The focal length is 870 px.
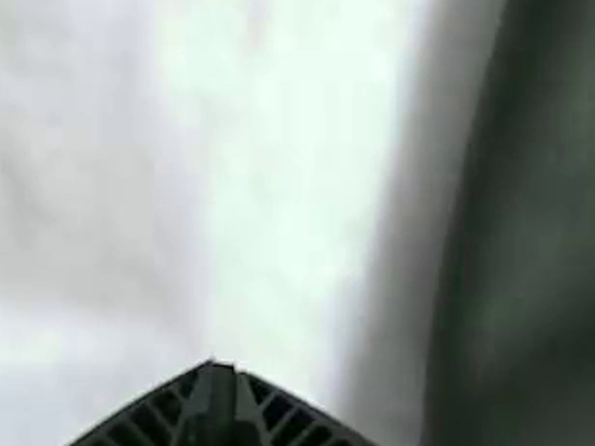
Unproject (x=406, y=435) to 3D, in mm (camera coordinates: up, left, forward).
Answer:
(-37, -19, 153)

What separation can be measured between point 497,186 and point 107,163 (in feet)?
0.19

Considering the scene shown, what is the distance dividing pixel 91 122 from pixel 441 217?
0.180ft

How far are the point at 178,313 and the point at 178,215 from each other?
0.056 feet

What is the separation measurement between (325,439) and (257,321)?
0.111ft

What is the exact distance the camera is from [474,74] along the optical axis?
0.13m

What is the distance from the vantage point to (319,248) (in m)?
0.14

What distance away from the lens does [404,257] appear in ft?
0.46

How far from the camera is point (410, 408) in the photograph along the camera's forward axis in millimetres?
151

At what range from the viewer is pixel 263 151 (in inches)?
5.09

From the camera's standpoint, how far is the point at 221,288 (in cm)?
13.7

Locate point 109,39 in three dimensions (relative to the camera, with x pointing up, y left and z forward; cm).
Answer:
(2.5, 2.6, 12.2)

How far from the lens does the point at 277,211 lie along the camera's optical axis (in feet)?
0.44

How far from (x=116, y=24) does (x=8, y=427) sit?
0.07 m

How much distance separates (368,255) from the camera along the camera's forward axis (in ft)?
0.45

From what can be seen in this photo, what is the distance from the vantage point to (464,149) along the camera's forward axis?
132 mm

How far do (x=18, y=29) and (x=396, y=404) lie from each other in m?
0.09

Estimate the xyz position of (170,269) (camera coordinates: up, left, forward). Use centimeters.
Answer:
(-0.7, 2.0, 13.6)
